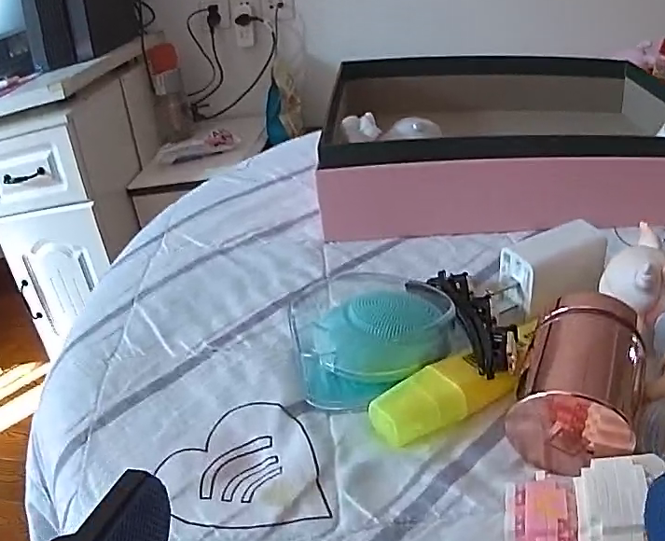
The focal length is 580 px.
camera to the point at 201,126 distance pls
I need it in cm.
151.6 cm.
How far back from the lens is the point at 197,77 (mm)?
1505 mm.
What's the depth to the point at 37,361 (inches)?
58.7 in.
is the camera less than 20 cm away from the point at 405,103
No.
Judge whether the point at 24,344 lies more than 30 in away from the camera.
Yes.
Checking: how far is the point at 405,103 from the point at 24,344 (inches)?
58.9 in.
